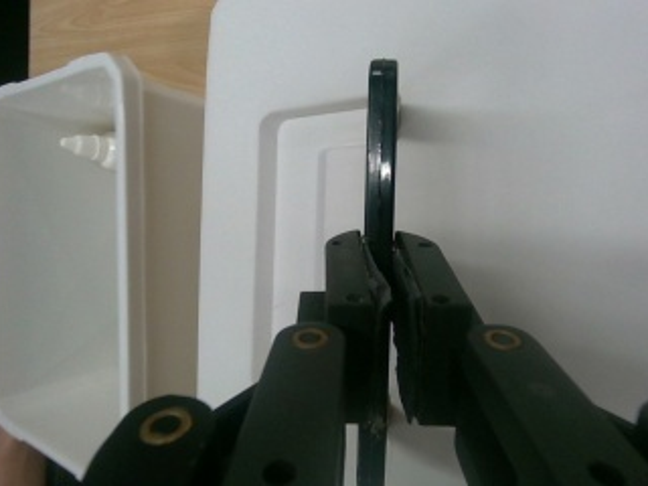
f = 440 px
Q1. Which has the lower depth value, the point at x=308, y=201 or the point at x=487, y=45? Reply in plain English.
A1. The nearer to the camera, of the point at x=308, y=201 and the point at x=487, y=45, is the point at x=487, y=45.

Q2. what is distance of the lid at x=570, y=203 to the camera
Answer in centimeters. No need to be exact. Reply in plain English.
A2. The lid at x=570, y=203 appears at a camera distance of 14 centimeters.

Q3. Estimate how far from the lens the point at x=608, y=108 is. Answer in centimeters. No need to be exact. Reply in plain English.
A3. From the lens, the point at x=608, y=108 is about 14 centimeters away.

